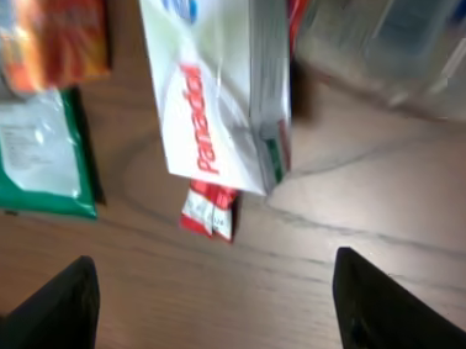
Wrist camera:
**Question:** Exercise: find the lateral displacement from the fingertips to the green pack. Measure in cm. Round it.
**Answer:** Left by 13 centimetres.

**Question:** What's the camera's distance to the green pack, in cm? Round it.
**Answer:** Around 26 centimetres.

